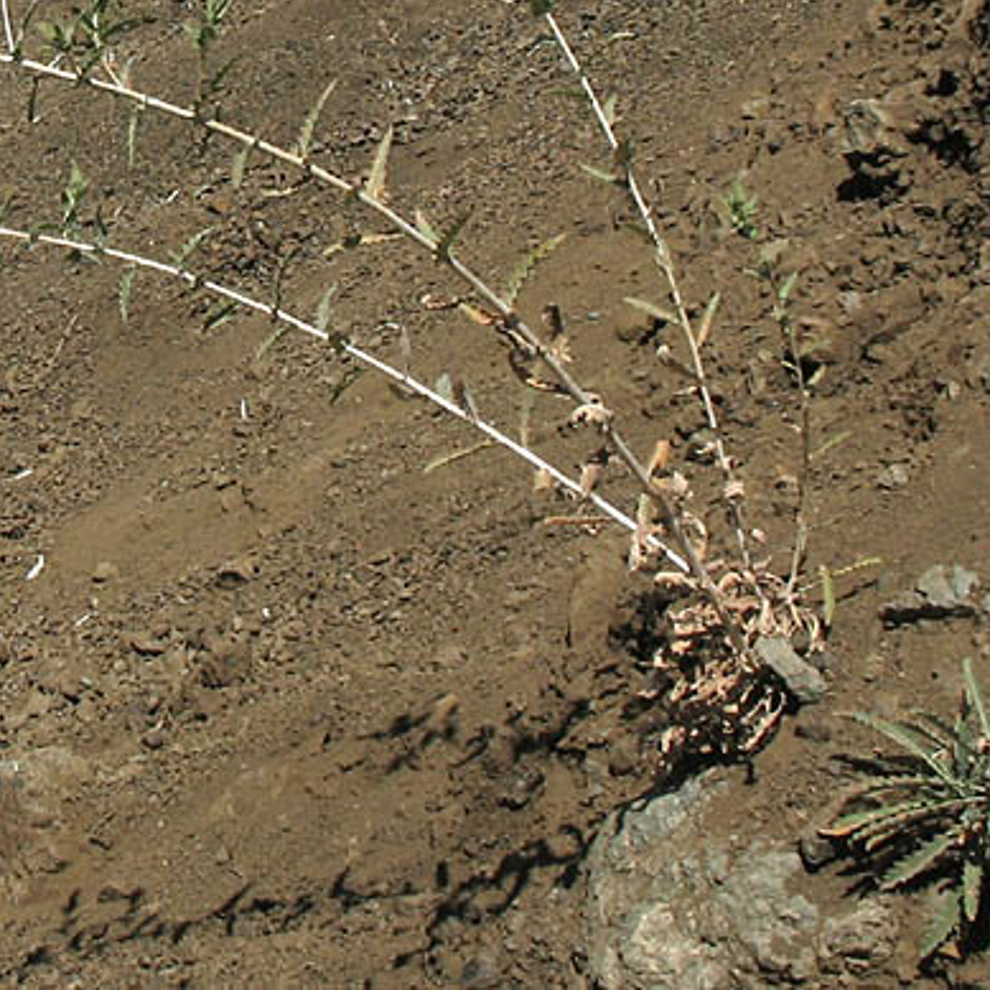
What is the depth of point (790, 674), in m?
2.232
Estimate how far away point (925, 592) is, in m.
2.305
